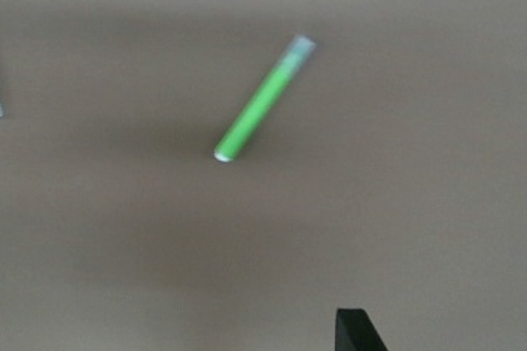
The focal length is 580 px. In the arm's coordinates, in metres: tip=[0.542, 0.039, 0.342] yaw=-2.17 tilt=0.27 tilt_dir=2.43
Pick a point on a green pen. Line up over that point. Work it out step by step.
Green pen: pixel (276, 82)
Spot straight below the gripper: (201, 35)
Gap right in the image ≈ 0.063 m
Gap up in the image ≈ -0.041 m
Image right, in the arm's axes = (cos(yaw), sin(yaw)) = (cos(-2.17), sin(-2.17)) = (-0.564, -0.826)
Image up, in the arm's axes = (-sin(yaw), cos(yaw)) = (0.826, -0.564)
Move = gap right × image right + gap up × image up = 0.063 × (-0.564, -0.826) + (-0.041) × (0.826, -0.564) = (-0.069, -0.029) m
New position = tip + move = (0.542, 0.039) + (-0.069, -0.029) = (0.473, 0.010) m
Length of the move = √((-0.069)² + (-0.029)²) = 0.075 m
Already lined up (within 0.02 m)? 0.075 ≥ 0.02, so no
